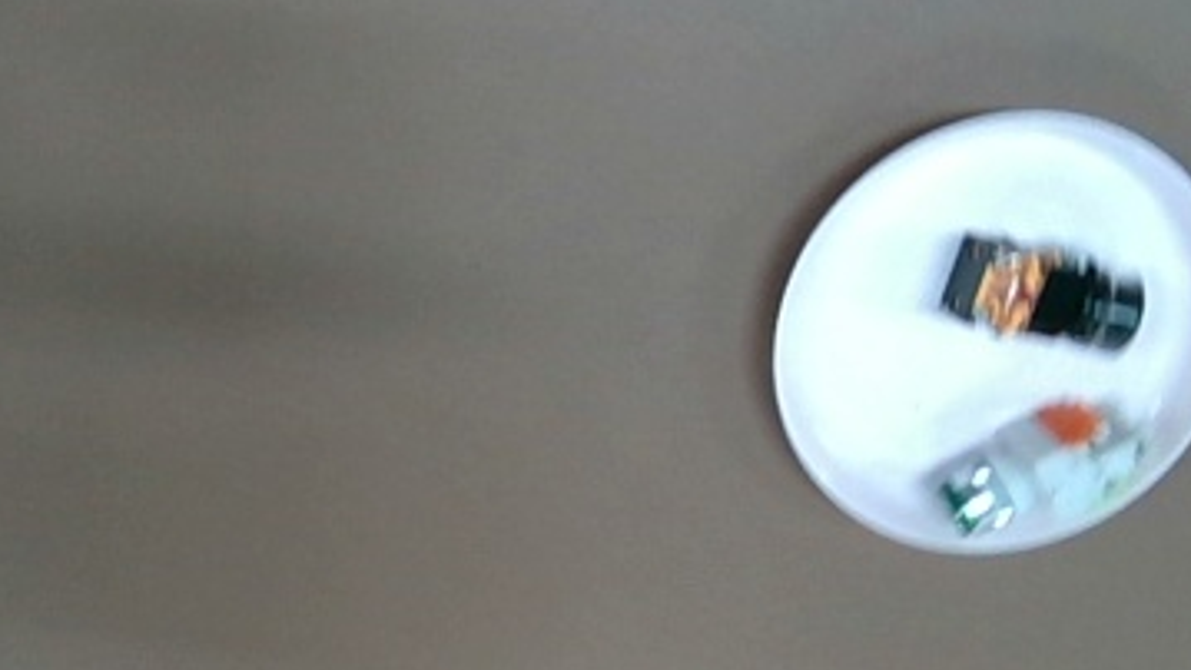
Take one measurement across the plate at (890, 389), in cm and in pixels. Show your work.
Actual span ≈ 18.2 cm
Edges: (1005, 114), (1005, 552)
Span in the image = 552 - 114 = 438 px
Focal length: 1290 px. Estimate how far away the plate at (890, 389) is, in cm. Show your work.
Distance from the camera = focal length · actual span / span in the image = 1290 · 18.2 / 438 = 53.6 cm
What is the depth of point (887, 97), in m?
0.502
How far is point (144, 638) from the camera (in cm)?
57.8
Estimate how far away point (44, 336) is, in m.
0.536
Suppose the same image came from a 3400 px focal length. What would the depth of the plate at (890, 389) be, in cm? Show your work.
Distance from the camera = focal length · actual span / span in the image = 3400 · 18.2 / 438 = 141.3 cm
